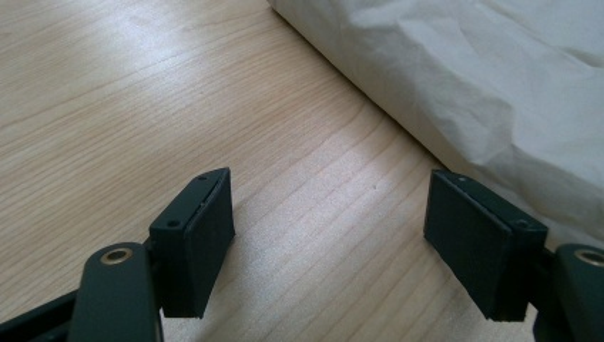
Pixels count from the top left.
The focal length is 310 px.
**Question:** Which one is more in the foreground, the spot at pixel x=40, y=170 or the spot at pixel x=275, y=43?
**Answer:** spot at pixel x=40, y=170

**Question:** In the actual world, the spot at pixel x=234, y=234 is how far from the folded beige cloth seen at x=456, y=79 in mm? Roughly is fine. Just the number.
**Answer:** 88

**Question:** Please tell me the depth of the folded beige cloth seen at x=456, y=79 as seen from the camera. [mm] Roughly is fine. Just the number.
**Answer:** 98

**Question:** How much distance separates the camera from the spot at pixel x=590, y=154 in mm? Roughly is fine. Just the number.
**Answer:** 85

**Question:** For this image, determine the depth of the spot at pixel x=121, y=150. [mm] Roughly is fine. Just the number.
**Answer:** 120

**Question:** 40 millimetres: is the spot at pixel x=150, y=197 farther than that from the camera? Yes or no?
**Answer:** yes

